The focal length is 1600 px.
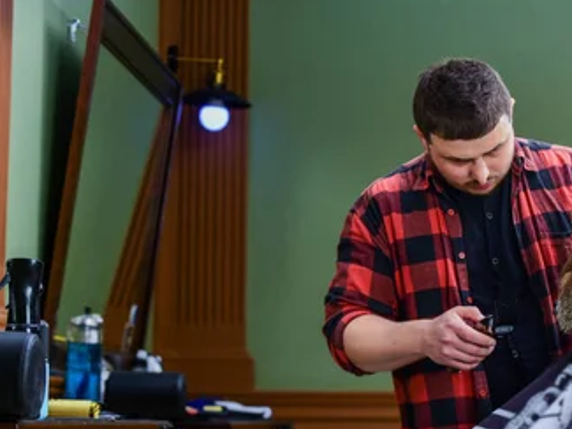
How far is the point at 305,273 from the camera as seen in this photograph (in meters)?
6.23

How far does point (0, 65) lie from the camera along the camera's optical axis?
3.80 meters

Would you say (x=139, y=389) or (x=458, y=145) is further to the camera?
(x=139, y=389)

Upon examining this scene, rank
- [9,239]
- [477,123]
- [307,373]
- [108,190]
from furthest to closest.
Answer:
[307,373] > [108,190] > [9,239] > [477,123]

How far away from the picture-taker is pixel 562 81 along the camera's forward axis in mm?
6274

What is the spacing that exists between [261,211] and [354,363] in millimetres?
3355

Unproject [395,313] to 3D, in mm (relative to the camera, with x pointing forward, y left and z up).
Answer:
(3033, -207, -188)

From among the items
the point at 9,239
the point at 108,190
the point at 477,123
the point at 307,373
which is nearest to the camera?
the point at 477,123

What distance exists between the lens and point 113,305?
4.79 m

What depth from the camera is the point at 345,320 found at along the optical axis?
2946mm

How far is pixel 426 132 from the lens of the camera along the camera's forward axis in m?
2.88

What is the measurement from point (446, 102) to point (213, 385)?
11.3 ft

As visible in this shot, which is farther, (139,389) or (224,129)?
(224,129)

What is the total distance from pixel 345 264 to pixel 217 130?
3207 mm

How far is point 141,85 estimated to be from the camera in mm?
5044

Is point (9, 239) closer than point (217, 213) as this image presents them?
Yes

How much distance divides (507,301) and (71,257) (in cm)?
176

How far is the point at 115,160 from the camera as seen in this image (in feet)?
15.7

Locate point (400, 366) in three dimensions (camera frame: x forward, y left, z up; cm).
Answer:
(290, -21, -28)

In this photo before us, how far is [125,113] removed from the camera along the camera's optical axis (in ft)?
16.0

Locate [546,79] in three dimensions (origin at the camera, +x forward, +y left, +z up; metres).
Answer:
(6.28, -1.02, 0.53)

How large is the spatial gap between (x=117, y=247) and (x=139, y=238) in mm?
281

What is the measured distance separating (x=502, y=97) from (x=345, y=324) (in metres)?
0.50
